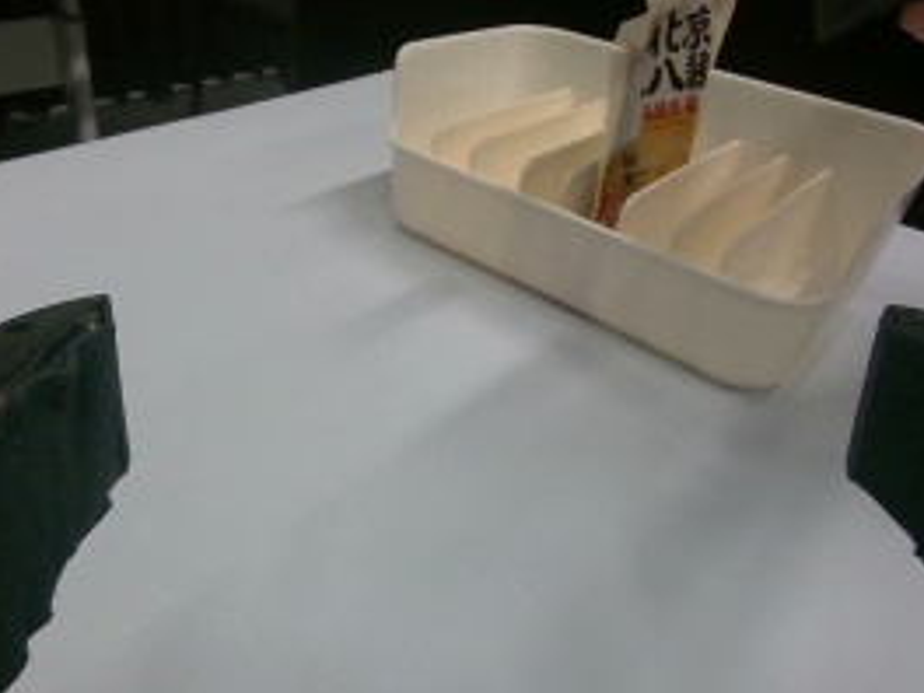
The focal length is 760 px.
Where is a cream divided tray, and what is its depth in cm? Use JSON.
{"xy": [722, 274], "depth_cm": 29.4}
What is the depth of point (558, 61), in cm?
44.5
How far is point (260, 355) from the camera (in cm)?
30.9
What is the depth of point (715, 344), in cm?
30.5
